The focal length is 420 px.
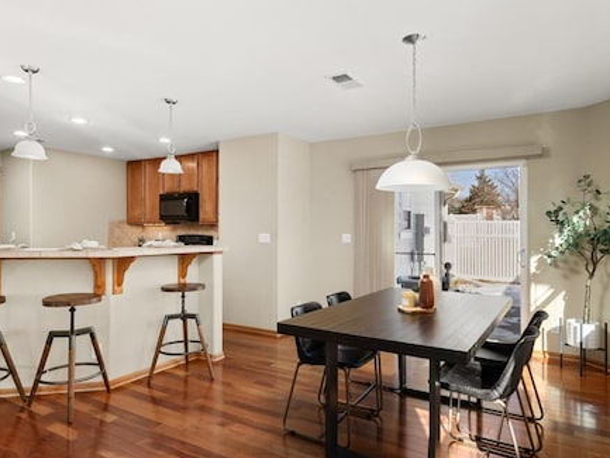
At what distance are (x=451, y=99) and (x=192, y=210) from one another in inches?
152

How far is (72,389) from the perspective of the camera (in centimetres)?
283

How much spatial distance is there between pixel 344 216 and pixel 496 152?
195 cm

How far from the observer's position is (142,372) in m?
3.69

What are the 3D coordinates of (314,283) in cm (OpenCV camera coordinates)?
(14, 75, 567)

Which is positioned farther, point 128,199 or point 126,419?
point 128,199

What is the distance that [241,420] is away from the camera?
2817mm

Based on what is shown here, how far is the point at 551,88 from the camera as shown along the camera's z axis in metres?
3.52

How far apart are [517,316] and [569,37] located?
2.92 metres

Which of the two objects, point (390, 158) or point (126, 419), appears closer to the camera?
point (126, 419)

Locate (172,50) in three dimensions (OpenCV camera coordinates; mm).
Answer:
(-897, -1212, 2890)

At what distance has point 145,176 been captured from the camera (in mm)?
6820

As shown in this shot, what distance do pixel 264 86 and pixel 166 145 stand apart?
2.80m

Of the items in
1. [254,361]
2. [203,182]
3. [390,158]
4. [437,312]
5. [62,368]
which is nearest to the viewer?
[437,312]

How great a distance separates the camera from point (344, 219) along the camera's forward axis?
5.43 meters

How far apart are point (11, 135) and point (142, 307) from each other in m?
3.39

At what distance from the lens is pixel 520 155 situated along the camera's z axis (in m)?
4.24

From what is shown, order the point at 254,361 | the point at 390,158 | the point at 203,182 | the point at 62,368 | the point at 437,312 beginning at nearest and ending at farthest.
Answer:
the point at 437,312 < the point at 62,368 < the point at 254,361 < the point at 390,158 < the point at 203,182

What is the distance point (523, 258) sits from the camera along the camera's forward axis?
4.31 m

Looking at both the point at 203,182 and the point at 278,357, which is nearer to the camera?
the point at 278,357

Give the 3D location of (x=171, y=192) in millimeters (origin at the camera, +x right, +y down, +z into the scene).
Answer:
(-2060, -560, 6501)

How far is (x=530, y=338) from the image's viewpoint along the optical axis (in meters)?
2.04

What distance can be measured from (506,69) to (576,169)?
1.58 m
